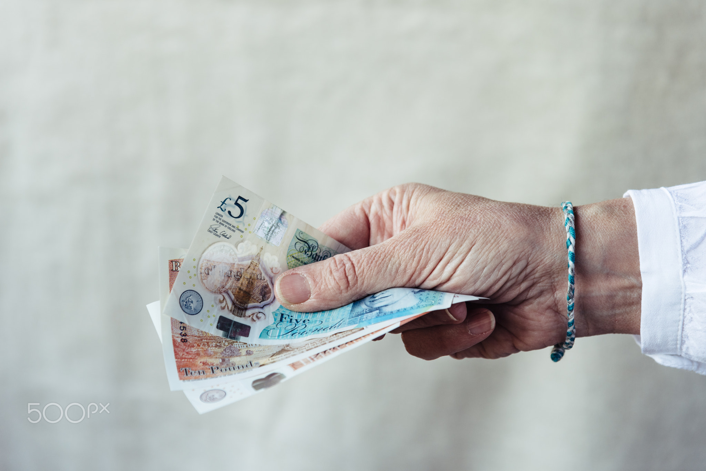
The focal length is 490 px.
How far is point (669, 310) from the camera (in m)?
0.20
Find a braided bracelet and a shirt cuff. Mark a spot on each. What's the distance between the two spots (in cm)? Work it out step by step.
Braided bracelet: pixel (570, 293), depth ≈ 21.0 cm
Shirt cuff: pixel (659, 275), depth ≈ 20.1 cm
Gap across the image ≈ 3.4 cm
Depth gap = 21.0 - 20.1 = 0.9 cm
Straight-line distance = √(gap across the image² + depth gap²) = √(3.4² + 0.9²) = 3.5 cm
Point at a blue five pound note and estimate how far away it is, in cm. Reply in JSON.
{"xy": [351, 313], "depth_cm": 20.7}
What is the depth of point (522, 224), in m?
0.21
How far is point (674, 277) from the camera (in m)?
0.20
